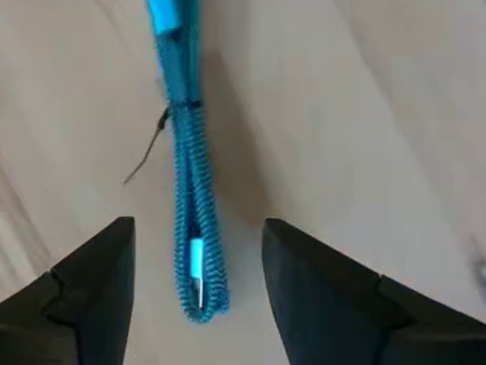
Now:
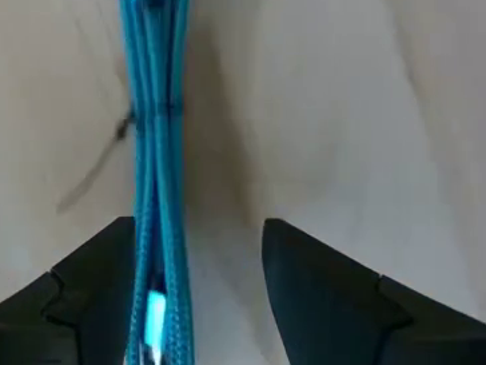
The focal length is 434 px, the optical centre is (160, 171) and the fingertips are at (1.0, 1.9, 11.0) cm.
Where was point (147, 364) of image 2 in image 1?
[193, 292]
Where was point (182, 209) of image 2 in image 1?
[211, 180]
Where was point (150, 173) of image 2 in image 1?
[183, 153]
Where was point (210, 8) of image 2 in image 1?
[218, 41]
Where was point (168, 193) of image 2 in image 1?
[199, 167]
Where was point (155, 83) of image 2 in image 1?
[180, 87]
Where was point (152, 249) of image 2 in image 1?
[189, 209]
